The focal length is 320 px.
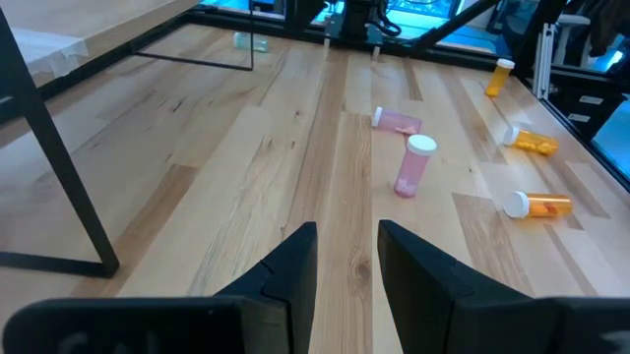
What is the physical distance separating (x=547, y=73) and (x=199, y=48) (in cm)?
66.9

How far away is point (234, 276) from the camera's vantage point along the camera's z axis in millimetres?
235

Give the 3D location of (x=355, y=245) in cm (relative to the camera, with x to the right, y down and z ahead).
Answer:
(3.2, 5.6, 27.2)

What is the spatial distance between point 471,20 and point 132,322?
0.76m

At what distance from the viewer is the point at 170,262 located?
23.7 cm

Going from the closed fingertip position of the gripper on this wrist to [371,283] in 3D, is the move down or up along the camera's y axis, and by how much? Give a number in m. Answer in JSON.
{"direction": "down", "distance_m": 0.061}

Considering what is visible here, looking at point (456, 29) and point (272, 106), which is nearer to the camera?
point (272, 106)

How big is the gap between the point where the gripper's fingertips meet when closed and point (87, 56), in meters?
0.17

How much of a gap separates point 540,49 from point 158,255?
2.465 feet

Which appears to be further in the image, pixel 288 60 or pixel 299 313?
pixel 288 60

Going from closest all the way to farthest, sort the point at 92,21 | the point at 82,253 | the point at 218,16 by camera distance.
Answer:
1. the point at 92,21
2. the point at 82,253
3. the point at 218,16

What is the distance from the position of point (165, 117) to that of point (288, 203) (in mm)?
208

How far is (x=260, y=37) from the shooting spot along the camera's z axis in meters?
0.67

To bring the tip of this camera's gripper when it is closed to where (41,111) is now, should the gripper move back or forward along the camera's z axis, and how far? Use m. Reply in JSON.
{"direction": "forward", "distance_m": 0.035}

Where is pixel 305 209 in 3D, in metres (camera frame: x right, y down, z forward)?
(-0.012, 0.028, 0.297)

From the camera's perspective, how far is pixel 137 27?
21.0 centimetres

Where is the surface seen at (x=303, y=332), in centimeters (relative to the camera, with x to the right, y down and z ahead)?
(-0.4, 3.7, 7.7)

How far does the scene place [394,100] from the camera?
511mm

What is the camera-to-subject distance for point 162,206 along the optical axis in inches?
10.98

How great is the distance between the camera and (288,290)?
0.203ft

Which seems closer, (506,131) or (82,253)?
(82,253)

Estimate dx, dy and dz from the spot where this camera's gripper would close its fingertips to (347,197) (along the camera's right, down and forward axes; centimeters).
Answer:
(2.0, -0.2, 21.0)

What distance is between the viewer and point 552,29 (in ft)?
2.04

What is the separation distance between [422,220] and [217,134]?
25.0cm

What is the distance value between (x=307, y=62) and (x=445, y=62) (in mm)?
316

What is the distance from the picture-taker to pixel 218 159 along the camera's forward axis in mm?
339

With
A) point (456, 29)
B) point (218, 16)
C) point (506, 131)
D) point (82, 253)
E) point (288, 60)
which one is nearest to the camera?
point (82, 253)
